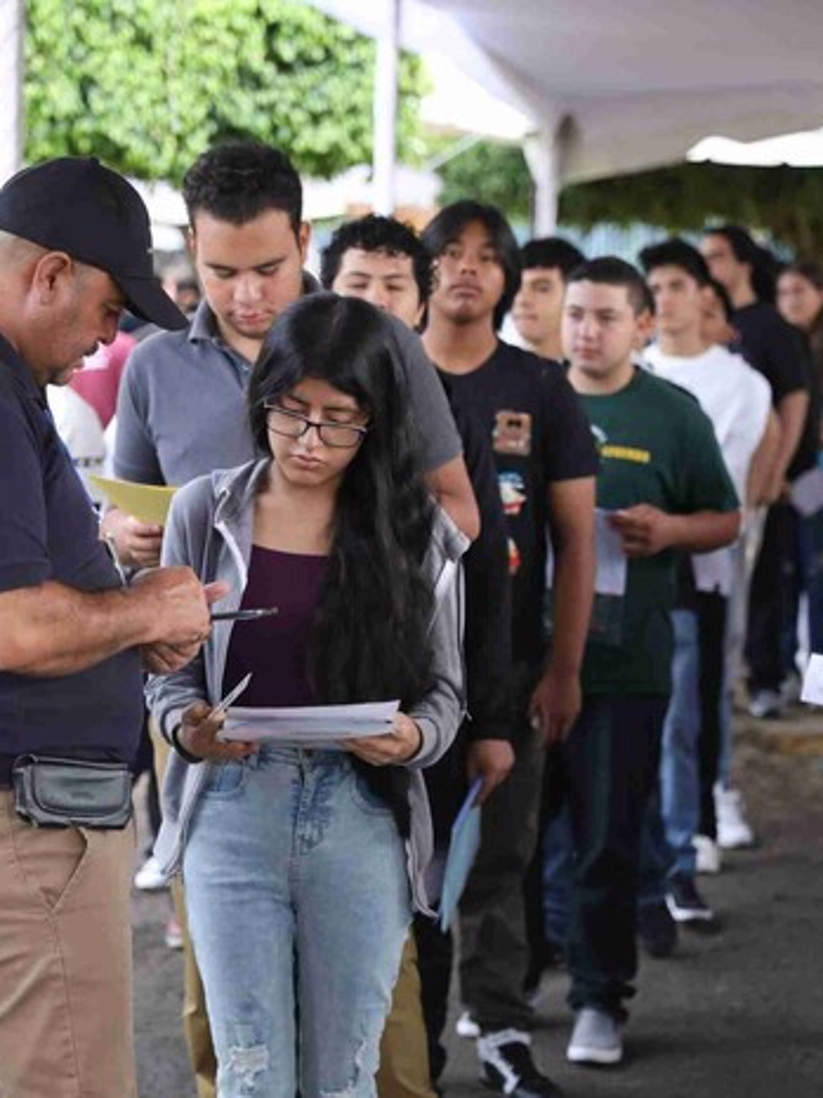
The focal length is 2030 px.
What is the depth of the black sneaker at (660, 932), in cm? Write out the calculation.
Opposite edges: (653, 900), (664, 958)
Actual size parallel to the image plane ≈ 19.1 cm
Apparent size = √((664 − 653)² + (958 − 900)²) = 59 px
Depth = focal length × actual size ÷ apparent size = 2030 × 19.1 ÷ 59 = 657.2 cm
